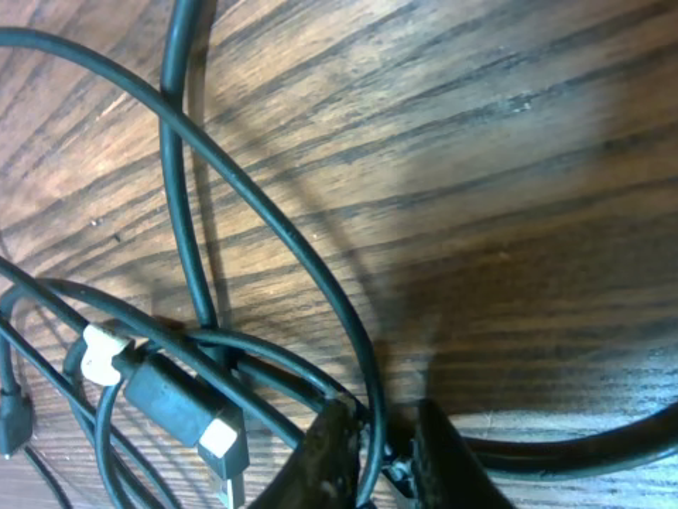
Seen from the wrist camera, the plug near x=16, y=409 is offset from the fingertips by 14.8 cm to the left.
Moving straight along its axis, the tool tip reaches the level of the plug near x=16, y=409 after 6.4 cm.
